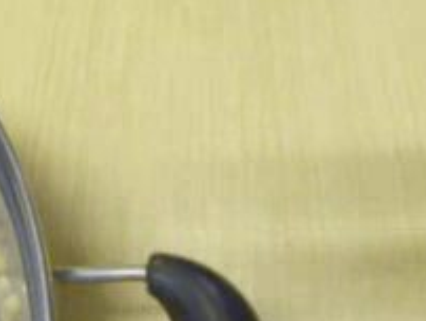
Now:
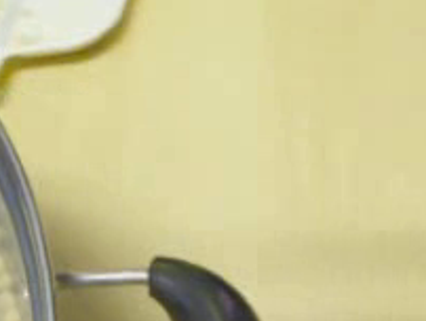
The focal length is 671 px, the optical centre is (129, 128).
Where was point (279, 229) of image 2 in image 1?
[49, 92]
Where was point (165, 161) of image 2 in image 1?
out of view
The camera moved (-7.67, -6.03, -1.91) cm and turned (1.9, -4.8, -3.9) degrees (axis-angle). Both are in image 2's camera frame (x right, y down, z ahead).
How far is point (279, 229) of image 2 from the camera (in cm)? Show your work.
In image 1: (49, 92)
Lens distortion: too large to triangulate
Depth ≈ 29.5 cm
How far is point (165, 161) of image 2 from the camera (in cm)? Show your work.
In image 1: out of view, so can't triangulate
Depth ≈ 33.4 cm
